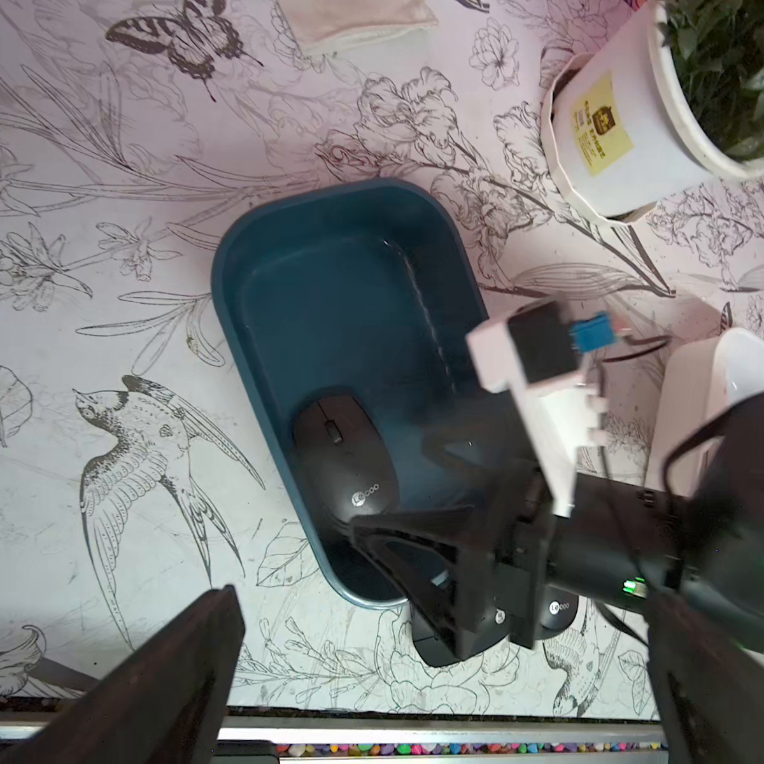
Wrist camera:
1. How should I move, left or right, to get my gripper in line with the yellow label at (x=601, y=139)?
Right.
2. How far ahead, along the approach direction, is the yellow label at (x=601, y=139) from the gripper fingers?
~0.351 m.
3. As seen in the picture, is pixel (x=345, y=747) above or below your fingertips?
Below.
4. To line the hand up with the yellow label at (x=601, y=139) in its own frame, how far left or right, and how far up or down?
Right: 0.135 m; up: 0.091 m.
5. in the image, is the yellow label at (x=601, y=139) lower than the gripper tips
No.
